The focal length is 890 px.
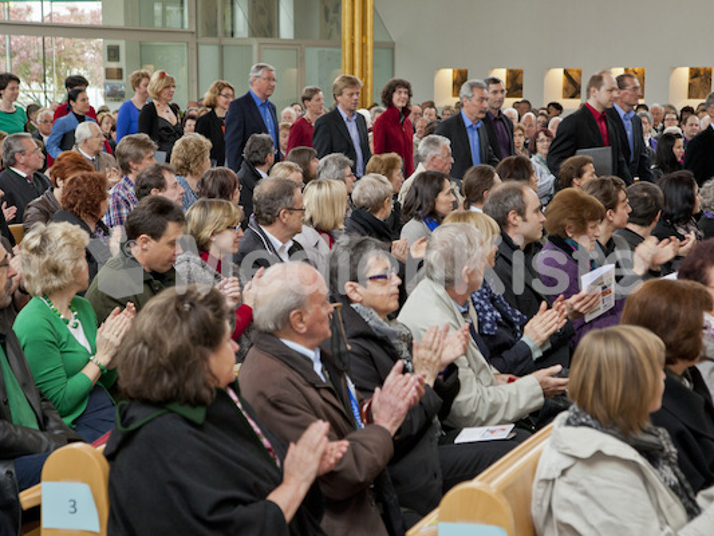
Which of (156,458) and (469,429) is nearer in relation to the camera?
(156,458)

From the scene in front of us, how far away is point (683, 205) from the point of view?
6032 millimetres

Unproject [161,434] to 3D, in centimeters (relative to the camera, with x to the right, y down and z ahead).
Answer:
(-48, 41, 219)

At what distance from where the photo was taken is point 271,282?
2.88 m

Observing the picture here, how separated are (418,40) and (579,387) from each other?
2039cm

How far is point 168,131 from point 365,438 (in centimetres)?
702

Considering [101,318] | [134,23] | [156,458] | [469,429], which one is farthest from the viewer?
[134,23]

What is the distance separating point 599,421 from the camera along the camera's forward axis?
233 centimetres

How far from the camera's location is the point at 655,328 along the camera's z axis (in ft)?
9.15

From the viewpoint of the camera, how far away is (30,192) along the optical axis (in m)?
7.06

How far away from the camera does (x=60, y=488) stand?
97.7 inches

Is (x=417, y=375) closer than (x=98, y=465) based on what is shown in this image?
No

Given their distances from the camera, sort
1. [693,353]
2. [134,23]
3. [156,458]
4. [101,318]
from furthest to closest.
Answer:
1. [134,23]
2. [101,318]
3. [693,353]
4. [156,458]

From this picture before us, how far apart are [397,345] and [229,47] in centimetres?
1789

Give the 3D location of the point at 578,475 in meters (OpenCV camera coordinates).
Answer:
(0.56, 0.52, 2.26)

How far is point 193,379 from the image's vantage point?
2249 mm

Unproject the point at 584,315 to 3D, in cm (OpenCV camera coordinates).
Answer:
(112, 23, 438)

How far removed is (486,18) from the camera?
20.7m

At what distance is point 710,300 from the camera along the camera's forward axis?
2.89m

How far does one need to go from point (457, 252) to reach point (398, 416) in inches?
43.5

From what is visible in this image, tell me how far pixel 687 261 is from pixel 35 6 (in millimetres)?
16971

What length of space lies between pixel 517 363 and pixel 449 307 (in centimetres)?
51

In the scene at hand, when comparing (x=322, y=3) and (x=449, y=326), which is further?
(x=322, y=3)
